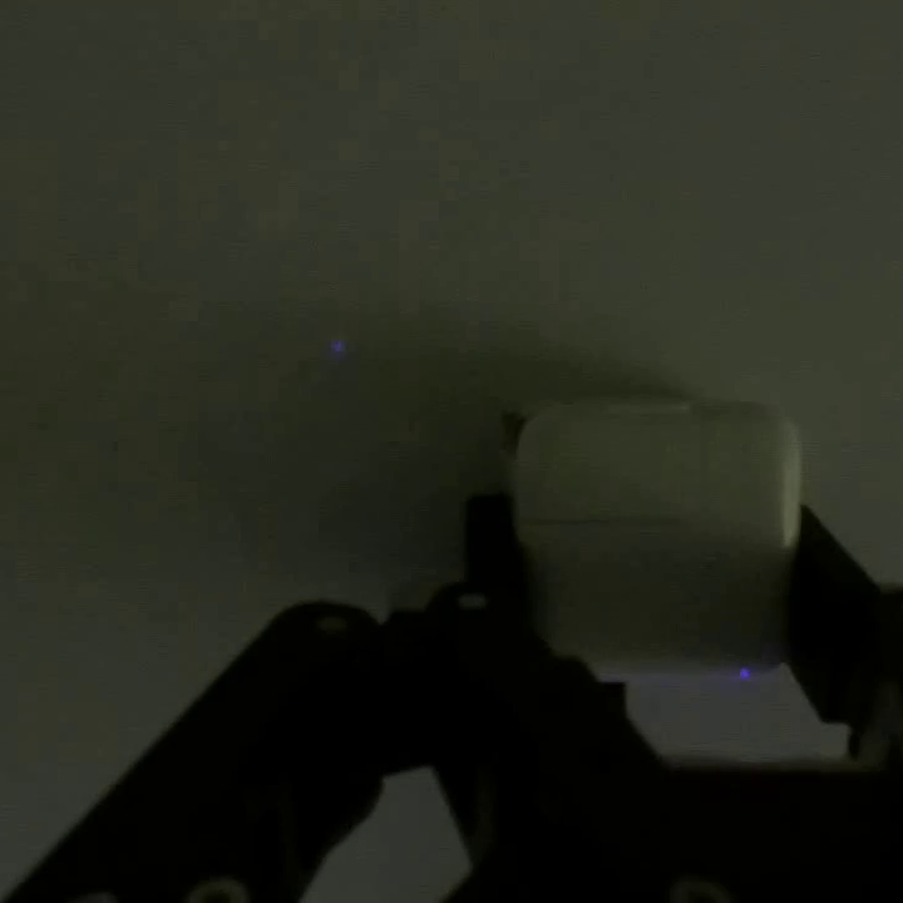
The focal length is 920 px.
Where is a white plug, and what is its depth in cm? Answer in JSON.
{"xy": [656, 487], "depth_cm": 14.7}
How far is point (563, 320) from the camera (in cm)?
17.7
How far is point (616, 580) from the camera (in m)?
0.148
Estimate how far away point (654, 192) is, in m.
0.176
